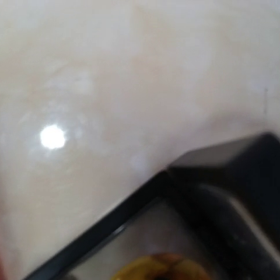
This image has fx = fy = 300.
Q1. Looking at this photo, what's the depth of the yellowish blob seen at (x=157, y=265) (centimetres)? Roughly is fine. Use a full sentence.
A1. The range from the camera to the yellowish blob seen at (x=157, y=265) is 10 centimetres.

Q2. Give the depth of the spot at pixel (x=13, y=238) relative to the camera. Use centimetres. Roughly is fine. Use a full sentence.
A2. From the lens, the spot at pixel (x=13, y=238) is about 11 centimetres away.

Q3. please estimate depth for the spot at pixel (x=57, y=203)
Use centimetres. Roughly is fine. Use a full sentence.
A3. Along the camera's viewing axis, the spot at pixel (x=57, y=203) is 11 centimetres out.

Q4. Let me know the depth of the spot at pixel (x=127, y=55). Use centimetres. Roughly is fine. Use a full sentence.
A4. The distance from the camera to the spot at pixel (x=127, y=55) comes out to 12 centimetres.

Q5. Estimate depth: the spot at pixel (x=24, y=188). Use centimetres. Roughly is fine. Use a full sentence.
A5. The z-distance from the camera to the spot at pixel (x=24, y=188) is 11 centimetres.

